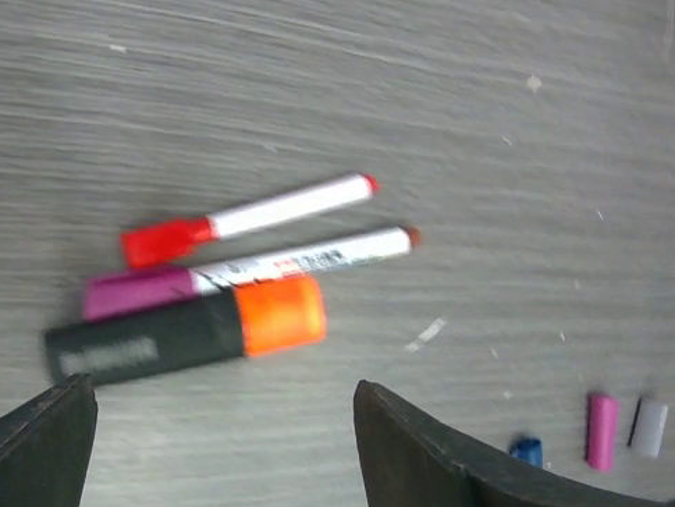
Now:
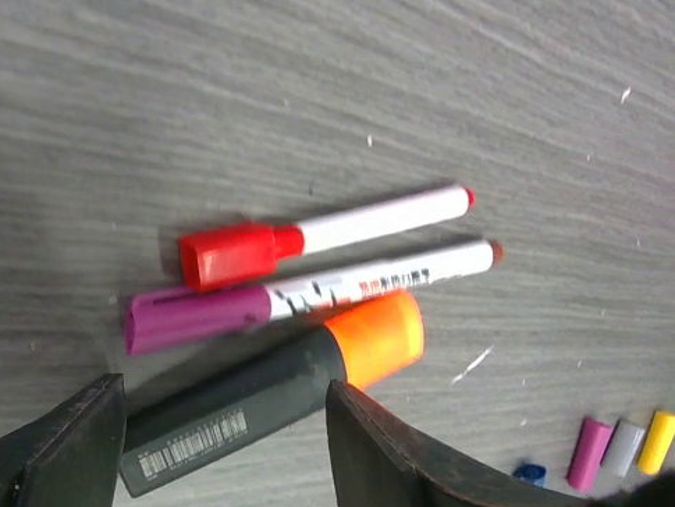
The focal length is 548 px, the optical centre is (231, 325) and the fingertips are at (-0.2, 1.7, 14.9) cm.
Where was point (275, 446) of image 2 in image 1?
[230, 401]
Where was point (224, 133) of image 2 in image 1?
[144, 154]
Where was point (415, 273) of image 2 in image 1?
[327, 255]
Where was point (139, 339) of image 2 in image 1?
[93, 308]
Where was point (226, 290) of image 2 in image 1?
[158, 272]
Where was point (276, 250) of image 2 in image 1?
[194, 238]
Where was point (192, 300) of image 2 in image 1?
[131, 279]
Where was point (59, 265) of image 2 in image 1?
[35, 255]
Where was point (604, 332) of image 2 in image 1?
[585, 302]
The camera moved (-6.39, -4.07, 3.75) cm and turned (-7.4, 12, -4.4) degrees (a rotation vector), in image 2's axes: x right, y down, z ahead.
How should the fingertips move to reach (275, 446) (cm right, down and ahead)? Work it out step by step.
In image 1: (230, 401)
Lens distortion: small
Without the rotation = (230, 401) rotated by (7.4, -12, 4.4) degrees = (111, 326)
Shift in x = 111 - 275 = -164 px
Pixels from centre = 111 - 231 = -120 px
Depth = (focal length * move right - pixels from centre * move ahead) / shift = (548 * (-6.39) - (-120) * 3.75) / (-164) = (-3501.72 - (-450)) / (-164) = -3051.72 / (-164) = 18.6 cm
Right of the camera = (x - centre x) * depth / focal length = (275 - 231) * 18.6 / 548 = 1.5 cm
Down from the camera = (y - centre y) * depth / focal length = (446 - 325) * 18.6 / 548 = 4.1 cm
From the fingertips = (right, down, depth) - fingertips = (1.5, 4.1, 18.6) - (-0.2, 1.7, 14.9) = (1.7, 2.4, 3.7) cm
If I closed now, would that point be between the fingertips? no
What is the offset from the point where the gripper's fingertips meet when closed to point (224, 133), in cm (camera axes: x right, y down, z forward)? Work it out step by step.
In image 1: (144, 154)
Lens distortion: small
Without the rotation = (144, 154) rotated by (7.4, -12, 4.4) degrees = (30, 48)
Shift in x = 30 - 224 = -194 px
Pixels from centre = 30 - 231 = -201 px
Depth = (focal length * move right - pixels from centre * move ahead) / shift = (548 * (-6.39) - (-201) * 3.75) / (-194) = (-3501.72 - (-753.75)) / (-194) = -2747.97 / (-194) = 14.2 cm
Right of the camera = (x - centre x) * depth / focal length = (224 - 231) * 14.2 / 548 = -0.2 cm
Down from the camera = (y - centre y) * depth / focal length = (133 - 325) * 14.2 / 548 = -5.0 cm
From the fingertips = (right, down, depth) - fingertips = (-0.2, -5.0, 14.2) - (-0.2, 1.7, 14.9) = (0.0, -6.7, -0.7) cm
If I closed now, would that point be between the fingertips? no
